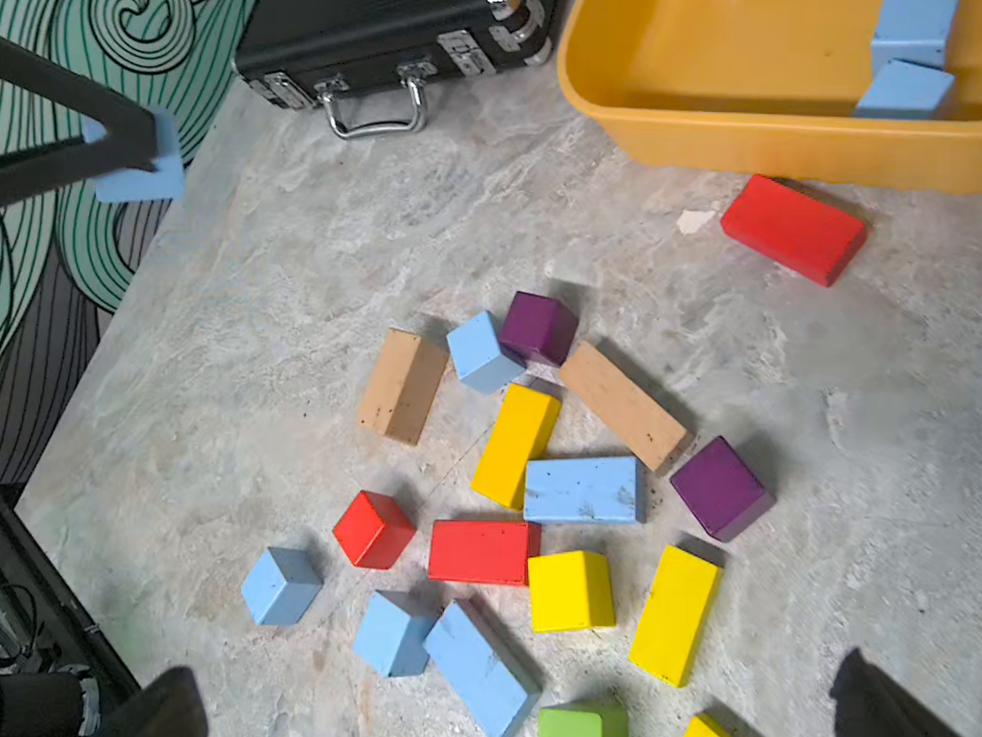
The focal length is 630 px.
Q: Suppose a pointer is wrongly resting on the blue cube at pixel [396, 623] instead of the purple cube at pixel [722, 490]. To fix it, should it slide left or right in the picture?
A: right
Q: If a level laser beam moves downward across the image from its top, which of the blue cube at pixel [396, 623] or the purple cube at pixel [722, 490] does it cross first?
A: the purple cube
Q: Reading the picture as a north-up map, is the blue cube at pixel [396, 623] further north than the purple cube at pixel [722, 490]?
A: no
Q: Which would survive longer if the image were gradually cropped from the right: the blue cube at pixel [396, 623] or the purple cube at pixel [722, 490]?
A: the blue cube
